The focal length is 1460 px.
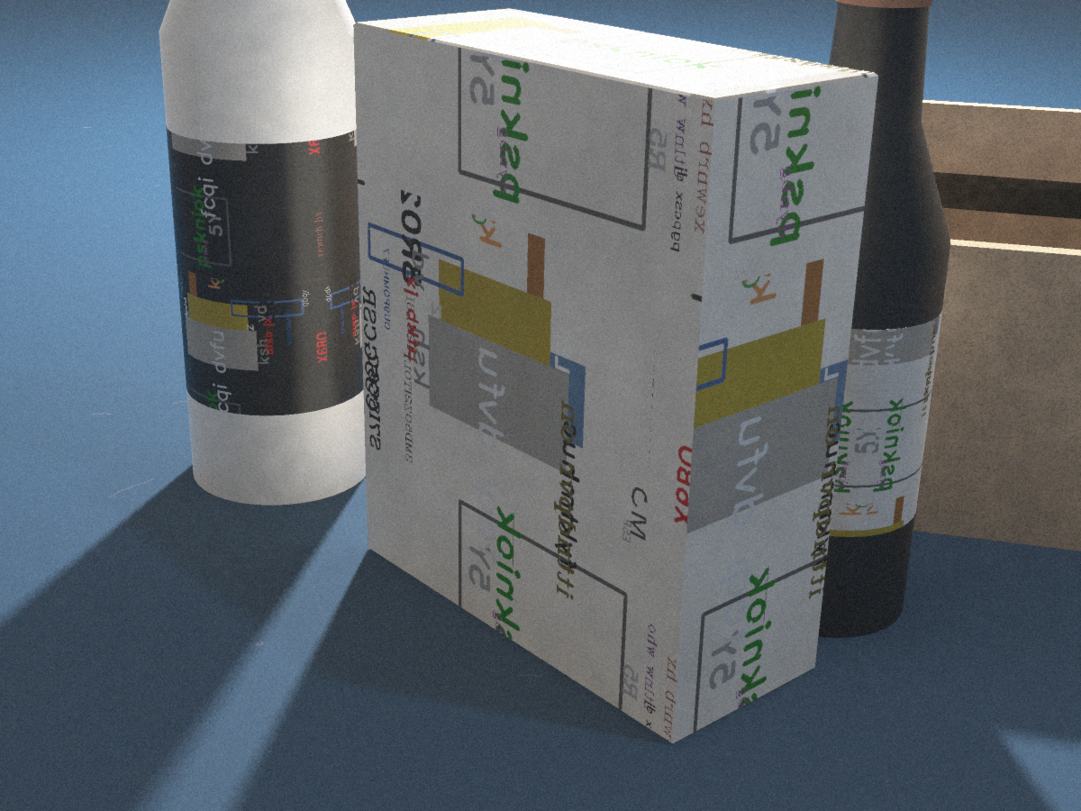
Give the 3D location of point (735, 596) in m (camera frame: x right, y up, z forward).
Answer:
(0.060, -0.059, 0.453)

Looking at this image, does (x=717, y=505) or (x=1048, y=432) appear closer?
(x=717, y=505)

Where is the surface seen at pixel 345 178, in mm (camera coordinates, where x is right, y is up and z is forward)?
(-76, 88, 571)

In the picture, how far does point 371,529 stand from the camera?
56.4 cm

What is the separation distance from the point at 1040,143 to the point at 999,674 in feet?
1.337

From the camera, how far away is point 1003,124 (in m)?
0.807

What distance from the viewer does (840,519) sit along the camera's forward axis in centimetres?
49.8

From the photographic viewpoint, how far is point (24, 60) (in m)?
1.580

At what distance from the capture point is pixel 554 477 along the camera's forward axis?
0.468m

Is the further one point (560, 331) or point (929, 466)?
point (929, 466)

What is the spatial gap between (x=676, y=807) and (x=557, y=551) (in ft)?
0.303

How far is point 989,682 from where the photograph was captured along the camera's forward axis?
1.612 ft

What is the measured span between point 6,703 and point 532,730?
16.9 cm

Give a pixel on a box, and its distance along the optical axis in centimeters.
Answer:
(610,341), 43.2 centimeters

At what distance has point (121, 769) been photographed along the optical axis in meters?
0.438

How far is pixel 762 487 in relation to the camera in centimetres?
44.4

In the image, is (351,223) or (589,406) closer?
(589,406)

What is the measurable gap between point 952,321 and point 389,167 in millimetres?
223
